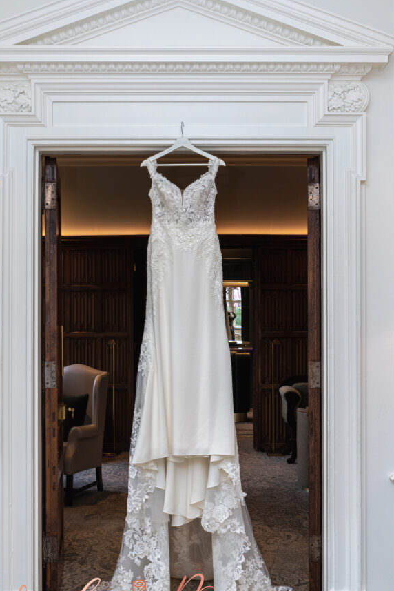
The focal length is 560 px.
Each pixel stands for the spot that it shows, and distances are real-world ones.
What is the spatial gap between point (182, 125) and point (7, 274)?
1133mm

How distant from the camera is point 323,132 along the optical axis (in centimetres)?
282

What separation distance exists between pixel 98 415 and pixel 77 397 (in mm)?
265

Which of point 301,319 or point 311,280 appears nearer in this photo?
point 311,280

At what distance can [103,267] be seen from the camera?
6077 mm

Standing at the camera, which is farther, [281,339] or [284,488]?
[281,339]

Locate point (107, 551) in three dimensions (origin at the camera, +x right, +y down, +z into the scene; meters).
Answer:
(-0.58, 1.66, 3.59)

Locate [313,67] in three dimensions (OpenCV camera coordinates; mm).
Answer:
(571, -1122, 2787)

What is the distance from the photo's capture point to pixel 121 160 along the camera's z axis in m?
3.58

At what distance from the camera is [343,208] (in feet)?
9.22

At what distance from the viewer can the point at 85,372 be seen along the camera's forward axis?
5.00m

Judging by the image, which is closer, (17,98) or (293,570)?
(17,98)

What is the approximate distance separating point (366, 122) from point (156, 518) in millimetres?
2254

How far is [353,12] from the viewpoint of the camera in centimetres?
288

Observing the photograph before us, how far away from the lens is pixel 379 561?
277 centimetres

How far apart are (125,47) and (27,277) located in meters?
1.22

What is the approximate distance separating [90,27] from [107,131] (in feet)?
1.69

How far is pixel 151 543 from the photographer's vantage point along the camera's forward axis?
274 centimetres

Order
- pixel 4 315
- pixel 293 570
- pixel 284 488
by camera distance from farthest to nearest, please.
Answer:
pixel 284 488
pixel 293 570
pixel 4 315

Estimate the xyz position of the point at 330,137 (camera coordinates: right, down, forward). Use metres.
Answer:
(0.66, -0.79, 2.82)

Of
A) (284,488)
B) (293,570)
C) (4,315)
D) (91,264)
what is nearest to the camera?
(4,315)

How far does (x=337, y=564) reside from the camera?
273cm

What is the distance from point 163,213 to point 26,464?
142 centimetres
